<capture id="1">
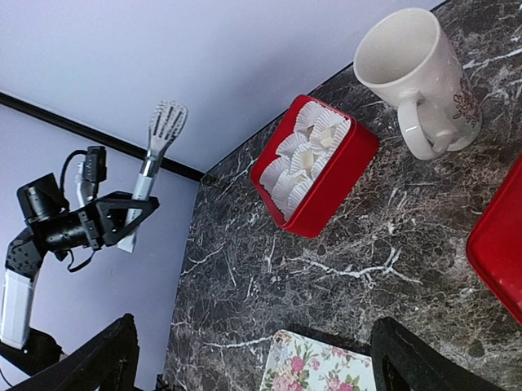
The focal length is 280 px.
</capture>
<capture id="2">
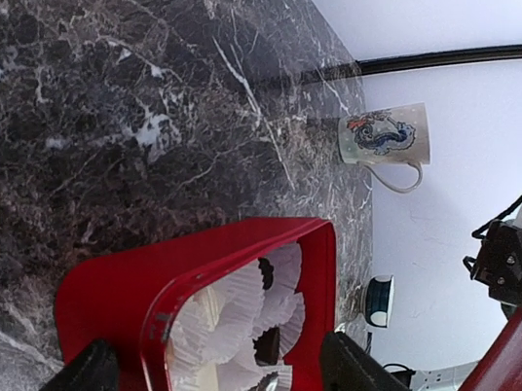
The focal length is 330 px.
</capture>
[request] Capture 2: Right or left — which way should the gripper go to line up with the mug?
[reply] Right.
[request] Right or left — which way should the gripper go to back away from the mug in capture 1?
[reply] Left.
